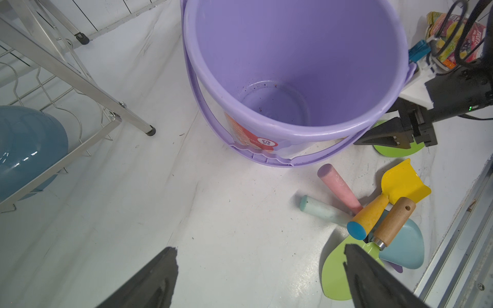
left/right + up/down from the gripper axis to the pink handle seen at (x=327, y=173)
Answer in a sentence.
It's 104 mm right and 47 mm down.
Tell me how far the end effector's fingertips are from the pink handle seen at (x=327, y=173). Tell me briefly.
About 187 mm.
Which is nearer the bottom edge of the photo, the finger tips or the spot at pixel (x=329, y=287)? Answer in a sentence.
The spot at pixel (x=329, y=287) is nearer the bottom of the photo than the finger tips.
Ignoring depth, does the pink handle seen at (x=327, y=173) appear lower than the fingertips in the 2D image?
No.
